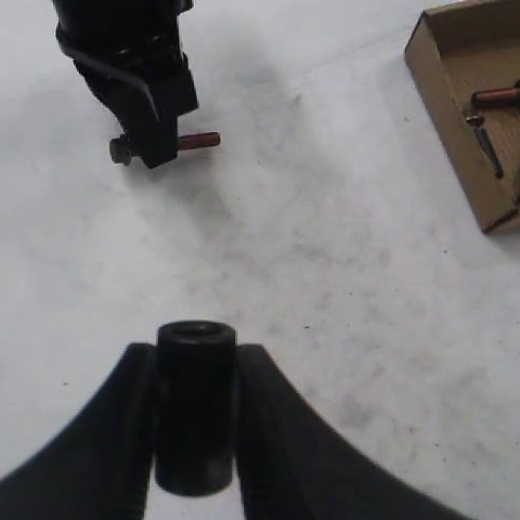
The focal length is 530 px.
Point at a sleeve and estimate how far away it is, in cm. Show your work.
Position in the image: (195, 406)
Edge pixels: (195, 496), (197, 321)
Size in pixels = sqrt((197 - 195)^2 + (496 - 321)^2) = 175 px
True size: about 3.5 cm
Depth = focal length * true size / size in pixels = 530 * 3.5 / 175 = 10.6 cm
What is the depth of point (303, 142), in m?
0.379
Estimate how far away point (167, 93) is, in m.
0.250
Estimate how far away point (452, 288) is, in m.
0.337
